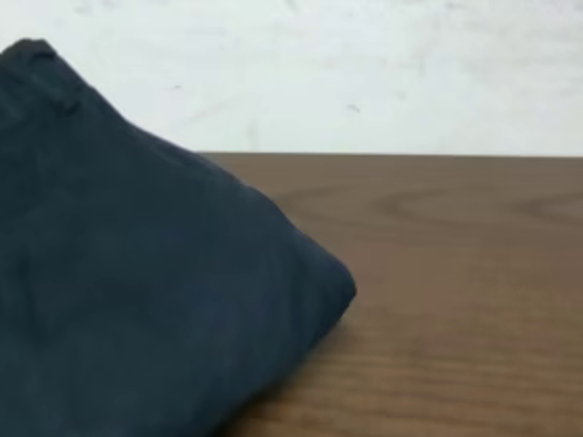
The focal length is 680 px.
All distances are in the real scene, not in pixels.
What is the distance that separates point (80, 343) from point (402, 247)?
0.884 ft

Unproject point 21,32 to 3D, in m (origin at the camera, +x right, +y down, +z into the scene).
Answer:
(-0.221, -0.152, 0.578)

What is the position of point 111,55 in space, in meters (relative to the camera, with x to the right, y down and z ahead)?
(-0.149, -0.135, 0.583)

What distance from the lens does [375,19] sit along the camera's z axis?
559 millimetres

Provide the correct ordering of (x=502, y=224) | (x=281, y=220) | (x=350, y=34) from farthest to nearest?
(x=350, y=34), (x=502, y=224), (x=281, y=220)

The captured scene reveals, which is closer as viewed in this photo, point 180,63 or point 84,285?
point 84,285

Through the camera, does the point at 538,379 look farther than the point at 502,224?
No

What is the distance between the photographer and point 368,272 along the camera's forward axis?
1.450ft

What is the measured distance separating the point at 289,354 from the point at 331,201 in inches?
9.46

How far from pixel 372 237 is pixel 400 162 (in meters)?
0.135

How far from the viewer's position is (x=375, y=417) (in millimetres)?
327

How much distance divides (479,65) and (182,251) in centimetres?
38.1

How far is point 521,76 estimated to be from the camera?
1.880ft

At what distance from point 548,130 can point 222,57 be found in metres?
0.290

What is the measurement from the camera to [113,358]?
9.76 inches

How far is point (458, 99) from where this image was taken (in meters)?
0.585

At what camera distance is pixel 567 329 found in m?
0.386

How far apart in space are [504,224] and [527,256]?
0.145 ft

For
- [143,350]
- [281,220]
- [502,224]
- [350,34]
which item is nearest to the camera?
[143,350]

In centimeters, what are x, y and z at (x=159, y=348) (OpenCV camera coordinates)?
(-5.0, 4.9, 25.7)

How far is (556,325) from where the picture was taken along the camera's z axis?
390 millimetres

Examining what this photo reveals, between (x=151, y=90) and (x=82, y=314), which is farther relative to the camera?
(x=151, y=90)

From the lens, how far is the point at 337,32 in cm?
56.5
